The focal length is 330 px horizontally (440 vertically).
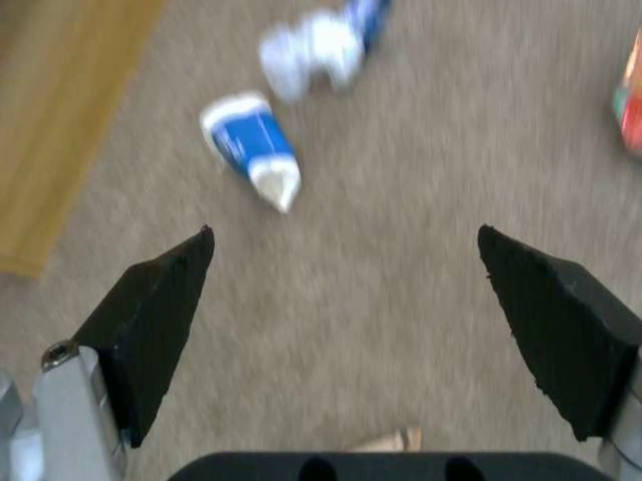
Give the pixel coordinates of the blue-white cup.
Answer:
(250, 143)

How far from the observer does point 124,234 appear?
52.6cm

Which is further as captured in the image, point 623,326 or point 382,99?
point 382,99

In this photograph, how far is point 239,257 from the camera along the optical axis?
44.0 centimetres

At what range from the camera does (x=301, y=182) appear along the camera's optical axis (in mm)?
425

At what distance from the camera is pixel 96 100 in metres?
0.551

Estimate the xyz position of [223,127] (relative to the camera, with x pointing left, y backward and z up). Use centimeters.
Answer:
(12.3, -40.0, 10.3)

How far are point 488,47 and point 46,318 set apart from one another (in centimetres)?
71.8

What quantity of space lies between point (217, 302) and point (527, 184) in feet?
1.255

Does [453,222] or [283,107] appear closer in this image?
[453,222]

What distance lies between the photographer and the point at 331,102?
436mm

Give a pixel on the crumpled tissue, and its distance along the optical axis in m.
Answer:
(310,51), 0.404 m

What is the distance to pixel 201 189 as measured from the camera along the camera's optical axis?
19.41 inches

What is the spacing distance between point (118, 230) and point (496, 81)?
0.570 meters

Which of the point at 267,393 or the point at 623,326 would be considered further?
the point at 267,393

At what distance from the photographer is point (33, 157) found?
50.2cm

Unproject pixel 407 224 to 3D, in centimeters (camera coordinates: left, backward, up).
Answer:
(-9.6, -36.4, 1.2)

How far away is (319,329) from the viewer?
37.1 centimetres

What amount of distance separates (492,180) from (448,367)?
0.153 m
